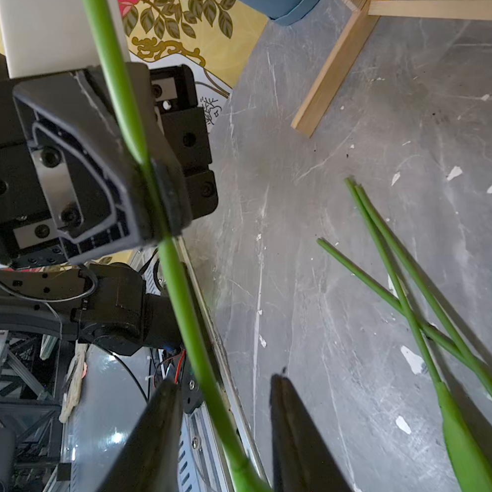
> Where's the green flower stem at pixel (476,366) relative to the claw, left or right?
right
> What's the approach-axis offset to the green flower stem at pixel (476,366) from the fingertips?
roughly 69 mm
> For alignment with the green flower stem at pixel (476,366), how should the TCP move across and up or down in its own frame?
right: 145 mm / down: 73 mm
